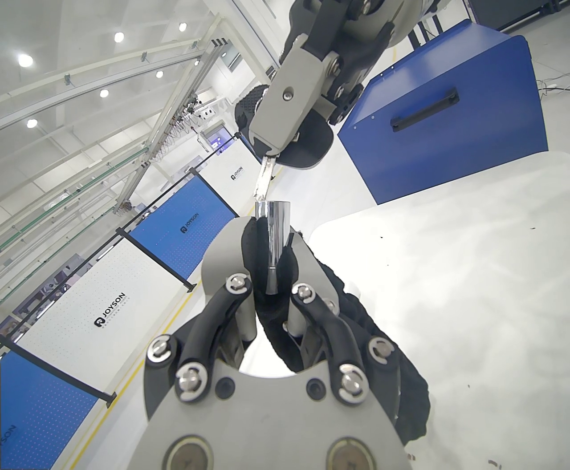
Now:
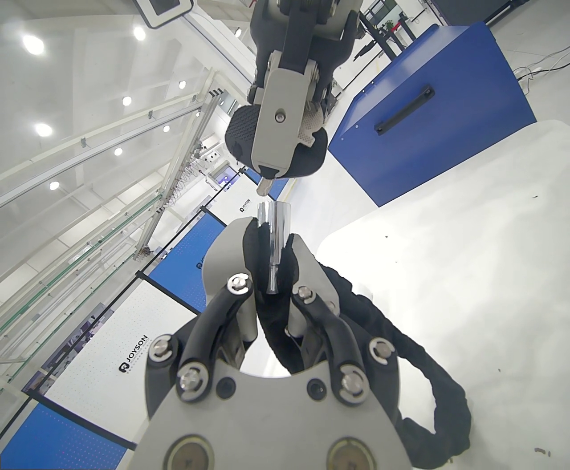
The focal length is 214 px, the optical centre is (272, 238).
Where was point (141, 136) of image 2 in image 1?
[131, 79]
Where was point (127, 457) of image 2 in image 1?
[99, 407]
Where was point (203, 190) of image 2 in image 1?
[194, 149]
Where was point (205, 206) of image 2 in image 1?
[195, 168]
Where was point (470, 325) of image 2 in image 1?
[449, 338]
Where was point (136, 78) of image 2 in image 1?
[132, 12]
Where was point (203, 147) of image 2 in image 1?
[198, 101]
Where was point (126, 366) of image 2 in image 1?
[102, 321]
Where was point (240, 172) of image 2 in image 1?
[236, 136]
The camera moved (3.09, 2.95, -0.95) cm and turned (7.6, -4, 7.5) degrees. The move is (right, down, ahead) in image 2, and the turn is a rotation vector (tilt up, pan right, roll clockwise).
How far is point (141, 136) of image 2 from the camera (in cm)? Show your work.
Match in image 1: (131, 79)
Lens distortion: too large to triangulate
Depth ≈ 475.8 cm
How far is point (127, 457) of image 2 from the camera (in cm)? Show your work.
Match in image 1: (99, 407)
Lens distortion: too large to triangulate
Depth ≈ 193.9 cm
